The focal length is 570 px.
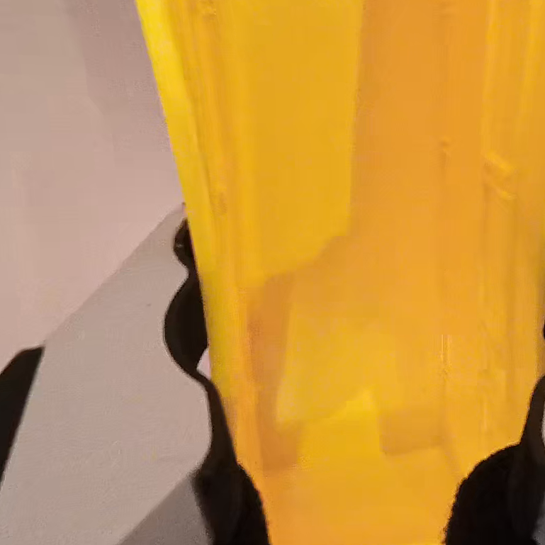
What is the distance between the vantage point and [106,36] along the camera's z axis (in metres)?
0.308

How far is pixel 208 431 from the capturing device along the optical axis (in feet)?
0.257

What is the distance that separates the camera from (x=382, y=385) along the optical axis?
0.249 meters

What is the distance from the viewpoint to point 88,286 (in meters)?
0.366

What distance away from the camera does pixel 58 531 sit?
7.0 centimetres

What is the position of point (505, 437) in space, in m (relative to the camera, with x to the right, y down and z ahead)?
(0.073, 0.051, 0.166)

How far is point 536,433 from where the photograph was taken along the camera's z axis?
70 mm

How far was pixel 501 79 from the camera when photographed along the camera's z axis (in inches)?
5.72

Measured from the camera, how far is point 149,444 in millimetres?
78

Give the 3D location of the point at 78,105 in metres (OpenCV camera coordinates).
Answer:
(-0.096, -0.087, 0.323)

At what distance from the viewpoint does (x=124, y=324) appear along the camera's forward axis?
0.100 meters
